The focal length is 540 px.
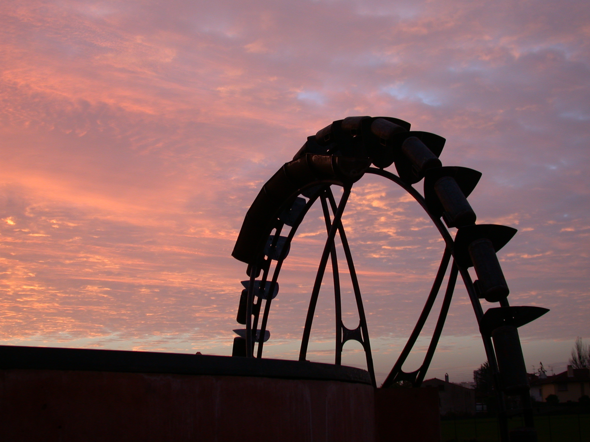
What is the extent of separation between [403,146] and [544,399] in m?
76.4

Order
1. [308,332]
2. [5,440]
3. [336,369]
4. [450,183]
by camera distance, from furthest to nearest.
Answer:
[308,332], [450,183], [336,369], [5,440]

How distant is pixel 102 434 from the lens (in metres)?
4.74

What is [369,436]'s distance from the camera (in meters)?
7.72

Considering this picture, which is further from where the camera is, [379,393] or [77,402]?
[379,393]

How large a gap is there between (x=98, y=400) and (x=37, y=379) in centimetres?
54

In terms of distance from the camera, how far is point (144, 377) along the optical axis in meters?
5.01

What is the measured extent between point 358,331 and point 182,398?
7.32 meters

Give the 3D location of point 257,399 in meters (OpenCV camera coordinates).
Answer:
(-0.38, 1.83, 5.53)

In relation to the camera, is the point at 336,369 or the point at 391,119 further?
the point at 391,119

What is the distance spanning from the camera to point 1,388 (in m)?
4.53

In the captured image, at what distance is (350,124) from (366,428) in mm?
6032

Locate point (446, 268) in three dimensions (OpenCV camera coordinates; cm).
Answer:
(282, 88, 1007)

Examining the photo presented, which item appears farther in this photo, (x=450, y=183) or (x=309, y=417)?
(x=450, y=183)

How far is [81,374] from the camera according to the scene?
189 inches

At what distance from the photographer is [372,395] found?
8.48 m

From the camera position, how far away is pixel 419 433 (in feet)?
32.3

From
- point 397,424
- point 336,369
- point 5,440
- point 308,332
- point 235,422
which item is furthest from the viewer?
point 308,332

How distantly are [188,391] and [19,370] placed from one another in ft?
4.86

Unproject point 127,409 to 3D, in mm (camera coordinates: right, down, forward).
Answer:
(-1505, 1700, 4871)

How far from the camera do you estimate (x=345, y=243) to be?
1291 centimetres

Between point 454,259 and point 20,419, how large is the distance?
605 cm

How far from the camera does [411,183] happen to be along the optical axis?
9.83 metres
